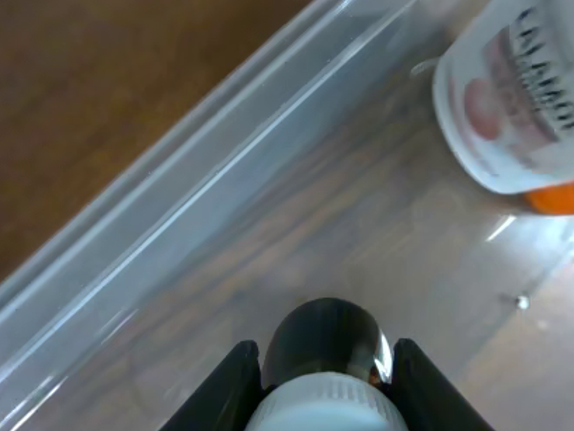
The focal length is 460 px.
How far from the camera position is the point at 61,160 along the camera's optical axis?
7.68 inches

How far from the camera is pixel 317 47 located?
0.633 feet

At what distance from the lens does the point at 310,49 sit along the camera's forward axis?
0.633ft

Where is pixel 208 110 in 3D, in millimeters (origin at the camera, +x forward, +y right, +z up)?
(194, -32, 44)

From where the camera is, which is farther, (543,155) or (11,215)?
(11,215)

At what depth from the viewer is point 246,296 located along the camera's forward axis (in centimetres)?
19.0

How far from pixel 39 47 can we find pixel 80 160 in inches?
2.00

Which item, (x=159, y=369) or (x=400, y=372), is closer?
(x=400, y=372)

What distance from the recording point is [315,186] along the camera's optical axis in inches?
7.52

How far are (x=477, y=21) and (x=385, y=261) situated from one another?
98 millimetres

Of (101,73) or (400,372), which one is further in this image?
(101,73)

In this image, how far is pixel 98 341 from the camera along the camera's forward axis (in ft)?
0.628

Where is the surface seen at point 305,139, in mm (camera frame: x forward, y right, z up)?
(192, 8, 32)

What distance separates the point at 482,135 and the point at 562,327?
9.9 centimetres

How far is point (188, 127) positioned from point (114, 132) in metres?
0.030

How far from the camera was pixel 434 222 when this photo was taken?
18.9cm

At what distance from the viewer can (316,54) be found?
0.193 metres

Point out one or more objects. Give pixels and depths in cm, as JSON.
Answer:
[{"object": "black-capped bottle", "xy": [329, 424], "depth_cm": 6.6}]
